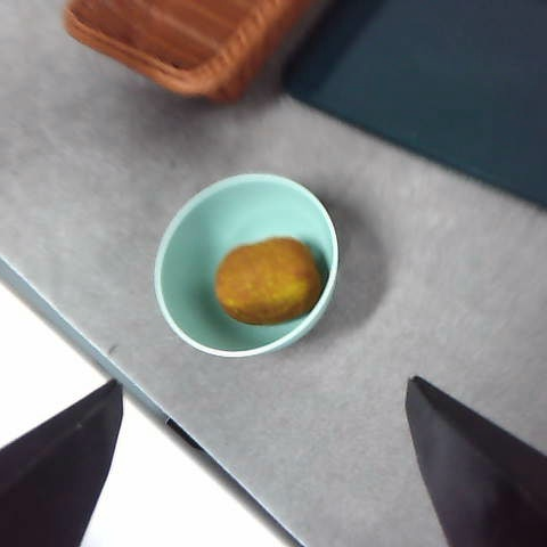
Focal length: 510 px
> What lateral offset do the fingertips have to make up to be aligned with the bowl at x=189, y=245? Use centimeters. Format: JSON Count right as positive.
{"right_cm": -5}
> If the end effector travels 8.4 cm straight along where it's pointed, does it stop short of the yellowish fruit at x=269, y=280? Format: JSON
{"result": true}
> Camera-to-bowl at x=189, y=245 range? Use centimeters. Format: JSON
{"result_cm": 35}
